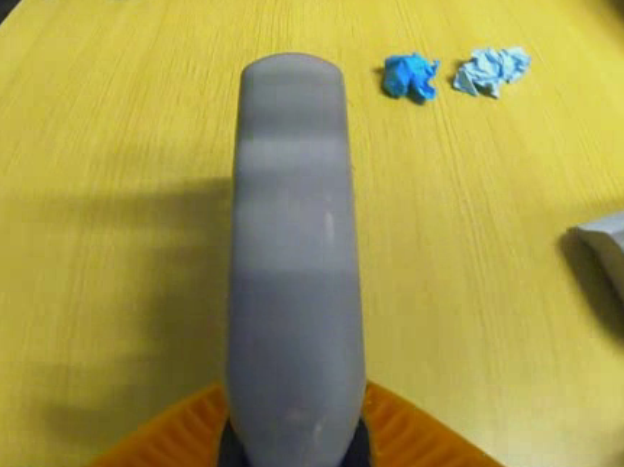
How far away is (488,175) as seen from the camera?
1.001 feet

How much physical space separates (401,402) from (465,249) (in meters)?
0.169

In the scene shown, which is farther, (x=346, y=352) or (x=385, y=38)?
(x=385, y=38)

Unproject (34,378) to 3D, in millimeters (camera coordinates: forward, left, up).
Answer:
(223, 158, -102)

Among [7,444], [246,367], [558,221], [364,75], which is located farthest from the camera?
[364,75]

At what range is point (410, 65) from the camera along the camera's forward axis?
31.5cm

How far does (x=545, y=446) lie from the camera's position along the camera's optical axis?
21.6 centimetres

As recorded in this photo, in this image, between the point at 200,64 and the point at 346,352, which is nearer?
the point at 346,352

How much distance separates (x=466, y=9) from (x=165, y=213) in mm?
375

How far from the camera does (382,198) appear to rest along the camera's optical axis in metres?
0.294

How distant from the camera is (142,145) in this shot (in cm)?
30.6

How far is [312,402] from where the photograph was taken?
0.109 metres

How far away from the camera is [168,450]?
103 mm

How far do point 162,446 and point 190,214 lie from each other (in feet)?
0.645

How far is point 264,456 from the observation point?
0.343 ft

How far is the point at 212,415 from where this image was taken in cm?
12.2

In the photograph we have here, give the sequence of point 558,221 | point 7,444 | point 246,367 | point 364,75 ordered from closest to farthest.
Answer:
point 246,367, point 7,444, point 558,221, point 364,75

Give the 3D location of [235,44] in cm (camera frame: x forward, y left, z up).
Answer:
(36.2, 6.6, 18.3)

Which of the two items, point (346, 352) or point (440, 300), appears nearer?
point (346, 352)

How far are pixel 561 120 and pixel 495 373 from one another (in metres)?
0.240

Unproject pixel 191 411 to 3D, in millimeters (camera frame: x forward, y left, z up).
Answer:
(124, 34, -60)

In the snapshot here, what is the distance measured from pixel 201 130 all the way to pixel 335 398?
255mm

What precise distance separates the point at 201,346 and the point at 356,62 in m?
0.274
